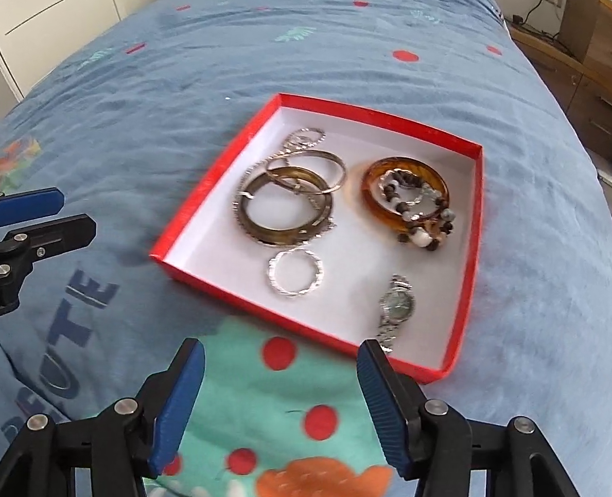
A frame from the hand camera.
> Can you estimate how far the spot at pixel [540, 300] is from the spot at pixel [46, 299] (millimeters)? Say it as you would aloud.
four hundred twenty-four millimetres
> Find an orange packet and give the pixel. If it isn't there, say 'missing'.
missing
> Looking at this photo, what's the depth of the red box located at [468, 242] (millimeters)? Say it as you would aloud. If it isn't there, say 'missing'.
two hundred six millimetres
